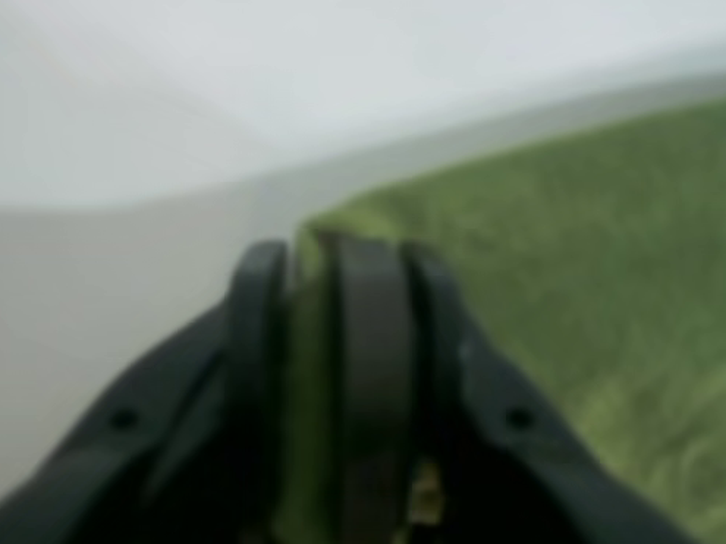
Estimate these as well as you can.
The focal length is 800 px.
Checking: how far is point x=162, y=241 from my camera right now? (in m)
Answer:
That's 0.125 metres.
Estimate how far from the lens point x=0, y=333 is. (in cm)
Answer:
Depth: 12.7 centimetres.
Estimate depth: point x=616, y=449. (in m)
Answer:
The camera is 0.128 metres from point x=616, y=449.
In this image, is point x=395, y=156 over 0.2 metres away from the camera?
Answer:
No.
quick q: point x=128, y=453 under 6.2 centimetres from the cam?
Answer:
No.
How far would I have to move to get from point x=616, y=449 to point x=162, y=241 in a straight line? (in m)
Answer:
They're about 0.080 metres apart.
